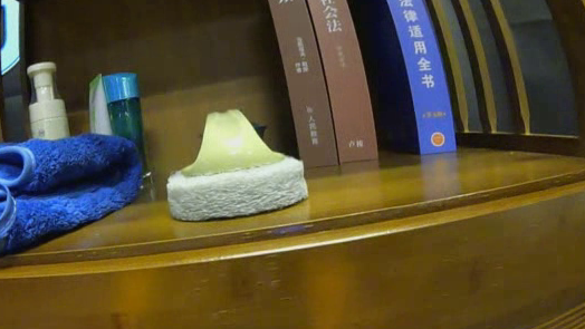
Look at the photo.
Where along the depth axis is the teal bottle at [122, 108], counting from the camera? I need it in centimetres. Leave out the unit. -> 35.0
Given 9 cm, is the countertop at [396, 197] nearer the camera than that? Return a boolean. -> False
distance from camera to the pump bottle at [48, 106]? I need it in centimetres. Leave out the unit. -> 33.8
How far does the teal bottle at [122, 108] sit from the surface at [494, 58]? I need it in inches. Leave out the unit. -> 14.7
